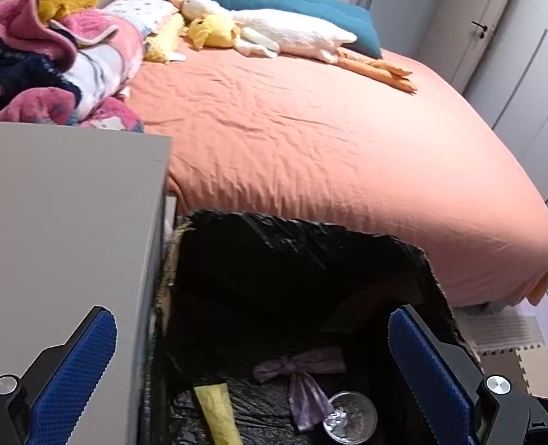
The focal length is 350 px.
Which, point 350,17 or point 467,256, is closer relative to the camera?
point 467,256

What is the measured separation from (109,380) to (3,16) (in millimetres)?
535

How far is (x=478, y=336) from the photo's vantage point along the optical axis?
1.192m

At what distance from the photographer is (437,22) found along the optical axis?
8.459ft

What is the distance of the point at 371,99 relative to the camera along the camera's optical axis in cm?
126.2

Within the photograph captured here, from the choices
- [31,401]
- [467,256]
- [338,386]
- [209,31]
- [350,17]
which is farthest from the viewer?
[350,17]

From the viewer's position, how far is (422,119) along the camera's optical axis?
1.263 meters

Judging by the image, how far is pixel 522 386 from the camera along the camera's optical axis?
1070 millimetres

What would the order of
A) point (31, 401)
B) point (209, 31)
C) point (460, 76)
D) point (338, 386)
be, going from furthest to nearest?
point (460, 76)
point (209, 31)
point (338, 386)
point (31, 401)

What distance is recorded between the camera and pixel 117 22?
73.3 centimetres

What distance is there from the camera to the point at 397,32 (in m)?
3.564

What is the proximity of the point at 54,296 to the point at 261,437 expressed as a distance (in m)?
0.357

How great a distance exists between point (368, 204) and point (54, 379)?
83.8 centimetres

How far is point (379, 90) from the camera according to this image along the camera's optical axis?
134.6 centimetres

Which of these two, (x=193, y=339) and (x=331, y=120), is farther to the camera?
(x=331, y=120)

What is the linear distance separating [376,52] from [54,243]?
73.55 inches

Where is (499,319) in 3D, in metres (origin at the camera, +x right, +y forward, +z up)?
(1.013, 1.290, -0.431)

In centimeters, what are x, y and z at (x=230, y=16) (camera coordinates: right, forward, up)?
(-17.4, 131.6, 88.8)

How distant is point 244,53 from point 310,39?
307 mm

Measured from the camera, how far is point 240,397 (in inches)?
17.60

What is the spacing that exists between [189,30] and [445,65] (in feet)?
7.348

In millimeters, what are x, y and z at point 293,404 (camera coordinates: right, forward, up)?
(30, 455, -260)
